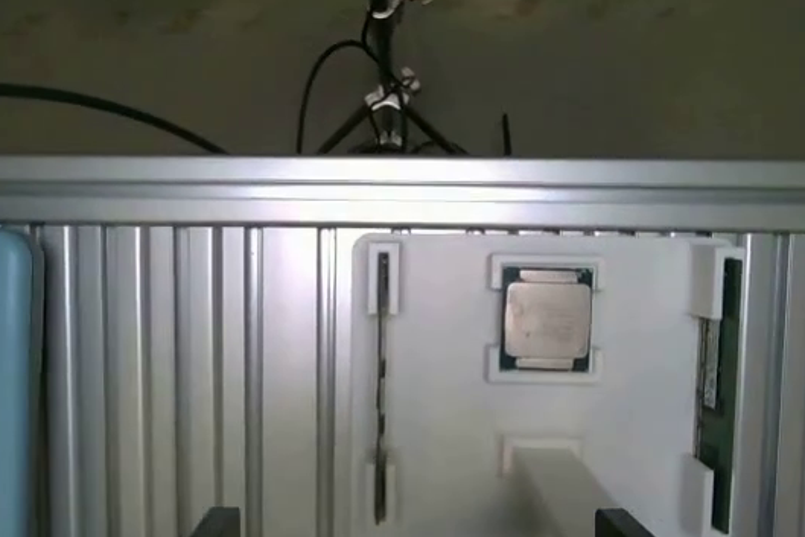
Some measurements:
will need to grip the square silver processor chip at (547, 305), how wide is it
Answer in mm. Something like 43 mm.
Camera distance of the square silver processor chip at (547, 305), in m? Around 0.298 m.
